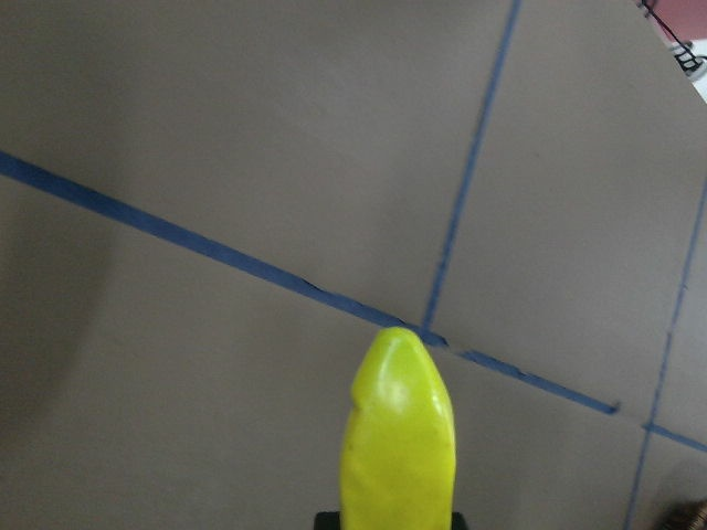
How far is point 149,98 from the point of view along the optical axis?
0.274m

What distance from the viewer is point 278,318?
12.87 inches

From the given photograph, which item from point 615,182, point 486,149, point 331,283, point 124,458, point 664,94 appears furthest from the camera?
point 664,94

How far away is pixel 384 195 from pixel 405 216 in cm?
2.4

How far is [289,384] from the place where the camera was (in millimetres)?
335

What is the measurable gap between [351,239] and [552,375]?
271 mm

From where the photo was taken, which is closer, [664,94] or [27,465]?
[27,465]

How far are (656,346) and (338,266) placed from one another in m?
0.464

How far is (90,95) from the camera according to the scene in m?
0.258

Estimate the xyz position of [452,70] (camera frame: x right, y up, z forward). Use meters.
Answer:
(0.075, 0.152, 0.394)

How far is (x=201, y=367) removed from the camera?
0.301 m

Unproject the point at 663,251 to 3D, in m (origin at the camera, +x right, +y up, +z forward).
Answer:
(0.363, 0.020, 0.602)

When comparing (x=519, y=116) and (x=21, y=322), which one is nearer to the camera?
(x=21, y=322)

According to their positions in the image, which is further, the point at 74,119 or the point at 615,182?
the point at 615,182

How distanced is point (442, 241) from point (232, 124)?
184 millimetres

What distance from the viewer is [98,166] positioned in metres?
0.263

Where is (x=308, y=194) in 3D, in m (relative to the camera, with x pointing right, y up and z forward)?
(-0.029, 0.047, 0.332)

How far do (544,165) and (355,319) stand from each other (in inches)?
9.41

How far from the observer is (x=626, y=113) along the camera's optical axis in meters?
0.535

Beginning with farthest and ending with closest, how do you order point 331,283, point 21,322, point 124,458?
point 331,283, point 124,458, point 21,322

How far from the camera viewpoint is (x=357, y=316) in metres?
0.361

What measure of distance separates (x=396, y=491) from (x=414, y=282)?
26.6cm

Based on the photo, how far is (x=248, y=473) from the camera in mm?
323
